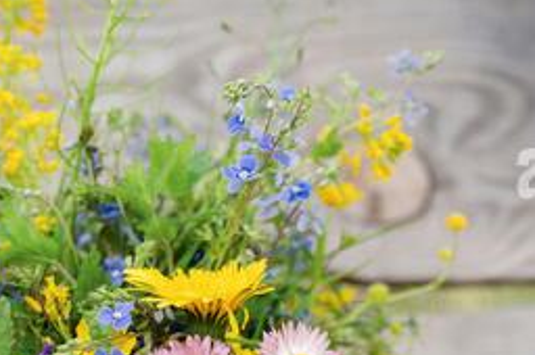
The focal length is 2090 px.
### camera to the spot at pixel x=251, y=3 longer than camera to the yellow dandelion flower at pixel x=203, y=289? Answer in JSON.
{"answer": true}

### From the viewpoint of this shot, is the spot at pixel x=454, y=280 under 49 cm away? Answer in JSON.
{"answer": false}

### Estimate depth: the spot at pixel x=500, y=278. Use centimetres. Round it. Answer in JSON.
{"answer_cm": 91}

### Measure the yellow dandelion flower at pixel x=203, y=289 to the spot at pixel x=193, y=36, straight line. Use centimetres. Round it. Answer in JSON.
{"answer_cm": 31}

